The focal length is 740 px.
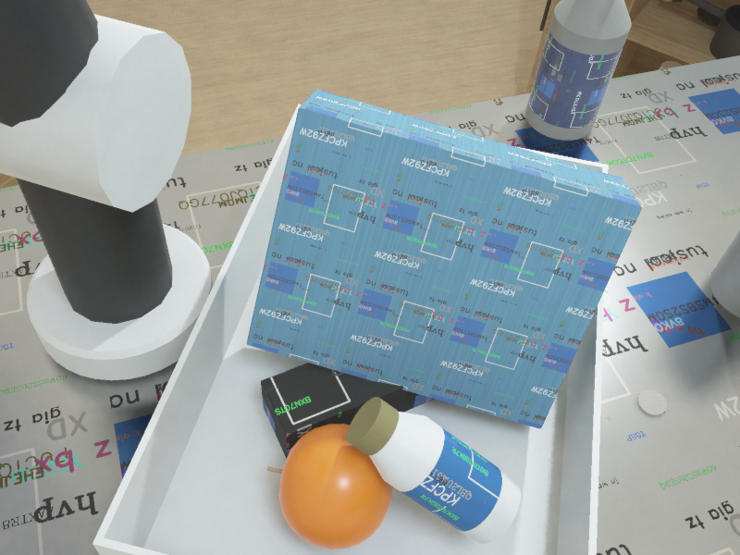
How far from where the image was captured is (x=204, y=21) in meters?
2.372

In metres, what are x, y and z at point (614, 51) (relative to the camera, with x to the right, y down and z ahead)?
(0.218, -0.202, 0.658)

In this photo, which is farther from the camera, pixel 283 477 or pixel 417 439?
pixel 283 477

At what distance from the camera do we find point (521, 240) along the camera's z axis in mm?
441

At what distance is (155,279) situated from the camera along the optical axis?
512 mm

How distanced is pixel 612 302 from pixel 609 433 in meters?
0.121

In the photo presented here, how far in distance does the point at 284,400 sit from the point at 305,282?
8.0 cm

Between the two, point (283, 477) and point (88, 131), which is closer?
point (88, 131)

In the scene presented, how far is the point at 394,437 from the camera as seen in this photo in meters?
0.403

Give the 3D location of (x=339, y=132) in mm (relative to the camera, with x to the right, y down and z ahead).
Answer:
(-17, -84, 426)

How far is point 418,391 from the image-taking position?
0.494 m

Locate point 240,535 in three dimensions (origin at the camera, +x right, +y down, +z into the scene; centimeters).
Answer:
(-8.2, 16.2, 46.3)

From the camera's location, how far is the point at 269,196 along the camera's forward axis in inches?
22.64

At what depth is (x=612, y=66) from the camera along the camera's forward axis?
0.674 meters

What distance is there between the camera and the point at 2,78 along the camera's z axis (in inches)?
13.26

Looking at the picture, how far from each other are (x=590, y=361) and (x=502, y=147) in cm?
15.3

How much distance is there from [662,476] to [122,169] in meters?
0.404

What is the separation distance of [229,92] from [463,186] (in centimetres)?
185.0

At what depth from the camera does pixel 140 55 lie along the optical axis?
0.379 m

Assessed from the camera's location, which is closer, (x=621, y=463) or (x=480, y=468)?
(x=480, y=468)

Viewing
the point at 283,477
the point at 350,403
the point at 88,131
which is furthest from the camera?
the point at 350,403

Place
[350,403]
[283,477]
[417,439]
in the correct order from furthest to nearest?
1. [350,403]
2. [283,477]
3. [417,439]

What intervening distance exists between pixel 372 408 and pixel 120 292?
0.651ft
